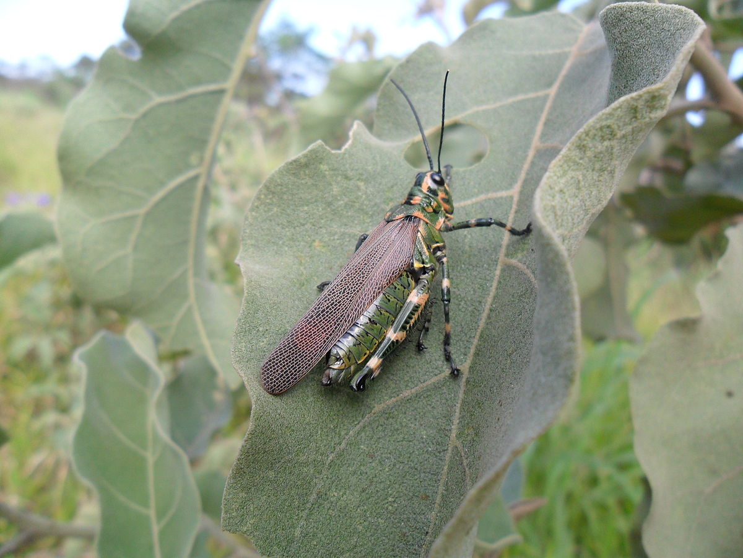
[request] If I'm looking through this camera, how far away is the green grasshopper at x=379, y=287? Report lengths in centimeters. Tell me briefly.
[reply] From the lens, the green grasshopper at x=379, y=287 is about 10.3 cm away.
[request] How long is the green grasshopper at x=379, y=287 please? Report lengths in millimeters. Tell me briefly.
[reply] The physical length of the green grasshopper at x=379, y=287 comes to roughly 62 mm.
